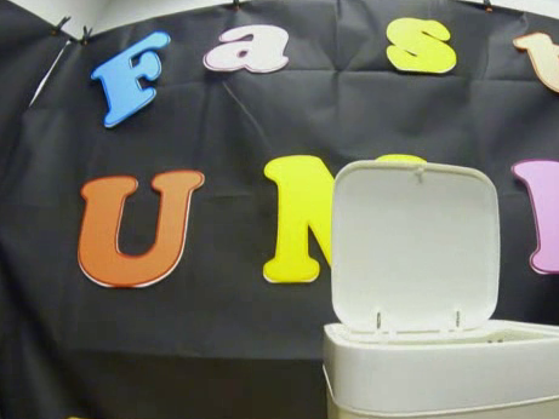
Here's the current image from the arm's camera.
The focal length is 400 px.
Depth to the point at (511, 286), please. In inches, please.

27

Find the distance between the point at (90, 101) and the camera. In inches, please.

39

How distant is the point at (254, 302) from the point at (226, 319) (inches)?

3

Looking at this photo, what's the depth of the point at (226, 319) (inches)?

30

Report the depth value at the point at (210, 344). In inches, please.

29

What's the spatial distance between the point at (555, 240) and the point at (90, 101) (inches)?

49

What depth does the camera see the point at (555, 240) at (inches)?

26

